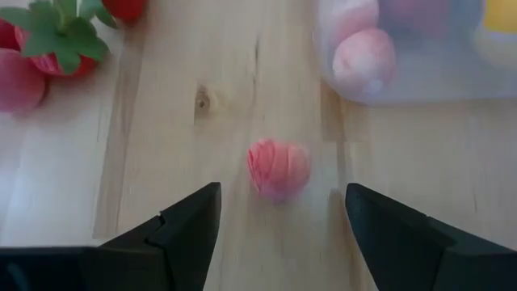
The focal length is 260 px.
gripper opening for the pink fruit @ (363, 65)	2.6 centimetres
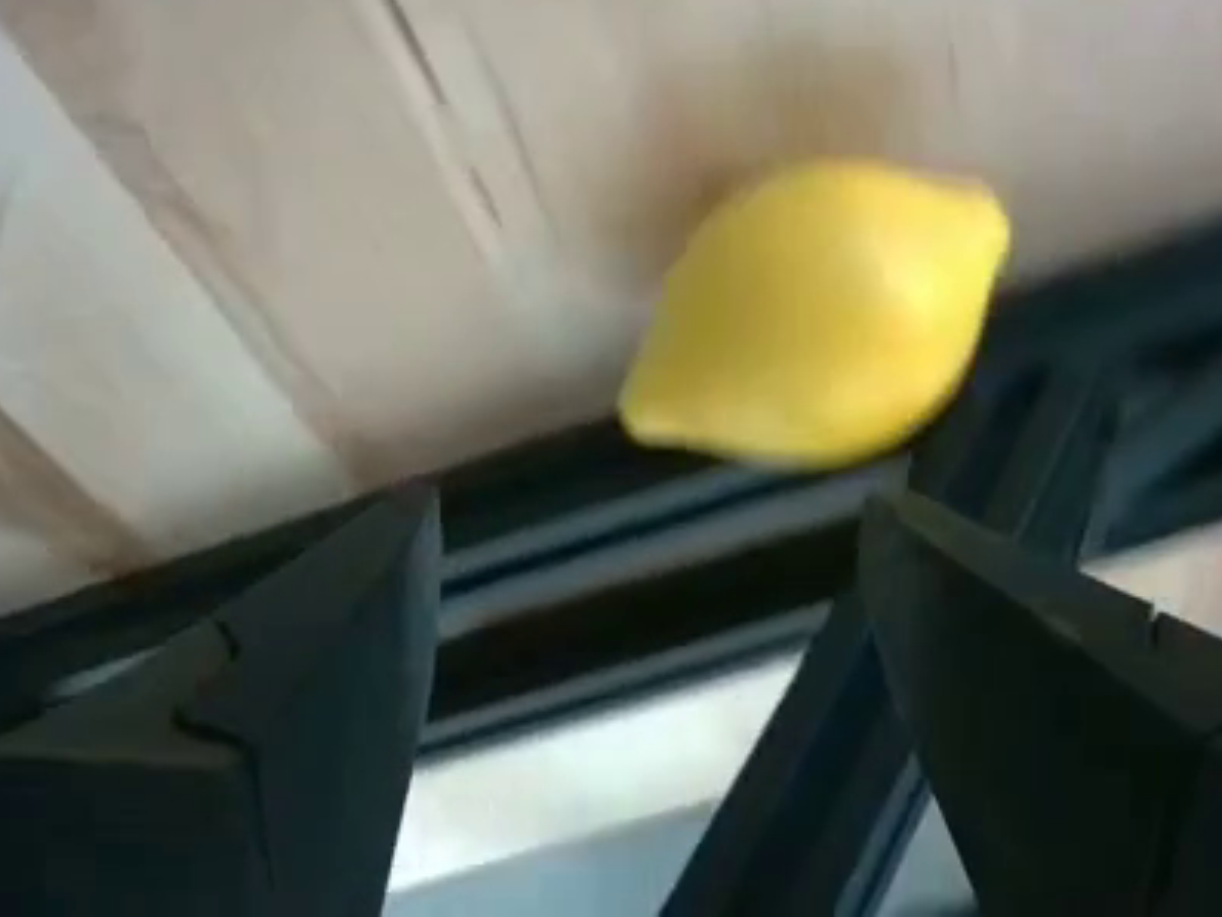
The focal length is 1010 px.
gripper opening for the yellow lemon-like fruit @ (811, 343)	5.0 centimetres
